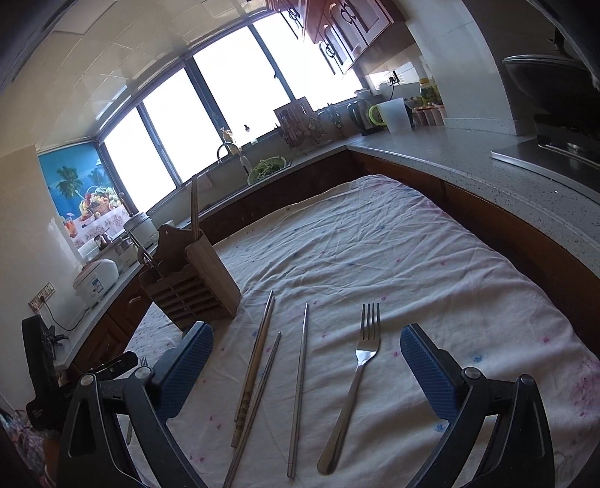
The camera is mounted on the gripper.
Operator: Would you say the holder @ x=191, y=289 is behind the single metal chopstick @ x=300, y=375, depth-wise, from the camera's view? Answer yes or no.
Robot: yes
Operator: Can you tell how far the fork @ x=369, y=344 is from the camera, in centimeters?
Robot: 21.8cm
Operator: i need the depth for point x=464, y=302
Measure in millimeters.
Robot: 194mm
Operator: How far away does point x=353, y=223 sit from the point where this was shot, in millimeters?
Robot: 450mm
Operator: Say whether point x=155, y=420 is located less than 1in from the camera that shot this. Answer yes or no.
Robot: no
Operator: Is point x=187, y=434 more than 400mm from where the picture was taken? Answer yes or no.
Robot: no
